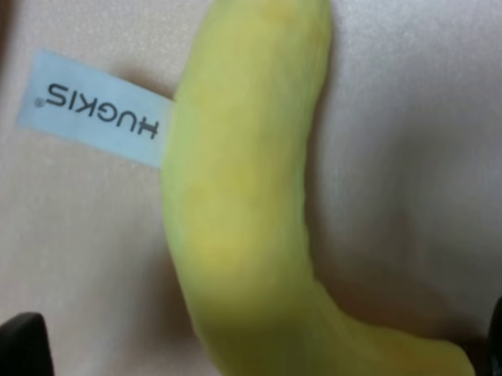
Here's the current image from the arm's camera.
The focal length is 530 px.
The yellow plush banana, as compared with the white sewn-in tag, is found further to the right in the image.
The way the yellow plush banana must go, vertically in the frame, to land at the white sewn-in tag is up.
